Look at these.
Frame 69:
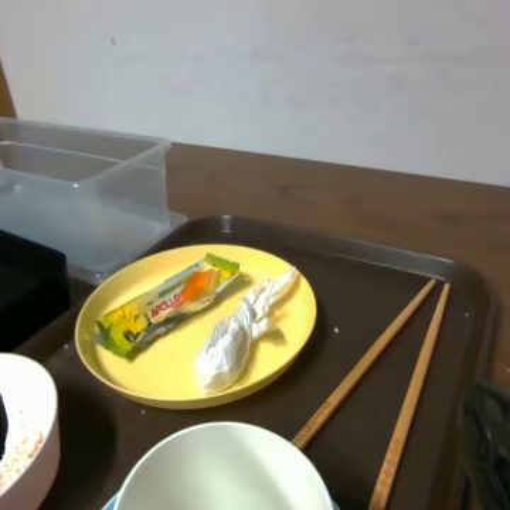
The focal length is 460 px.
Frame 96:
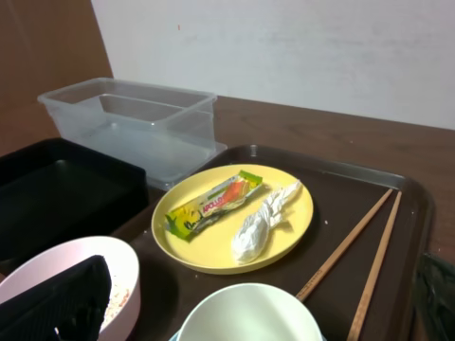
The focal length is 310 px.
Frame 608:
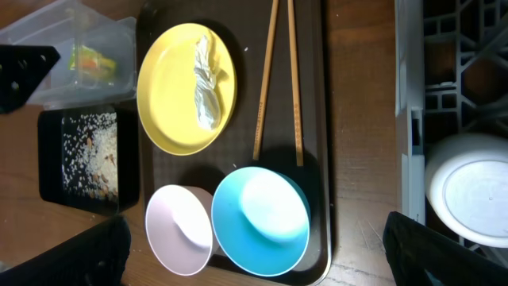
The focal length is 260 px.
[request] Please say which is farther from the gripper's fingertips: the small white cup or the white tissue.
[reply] small white cup
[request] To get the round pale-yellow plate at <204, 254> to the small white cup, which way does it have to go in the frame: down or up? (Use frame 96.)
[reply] down
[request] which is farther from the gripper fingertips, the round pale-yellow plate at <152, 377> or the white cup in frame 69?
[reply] round pale-yellow plate
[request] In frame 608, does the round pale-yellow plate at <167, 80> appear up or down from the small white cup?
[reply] up
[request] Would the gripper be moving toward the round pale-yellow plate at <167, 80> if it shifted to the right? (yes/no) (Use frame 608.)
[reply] no
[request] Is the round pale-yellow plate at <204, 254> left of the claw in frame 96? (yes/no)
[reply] yes
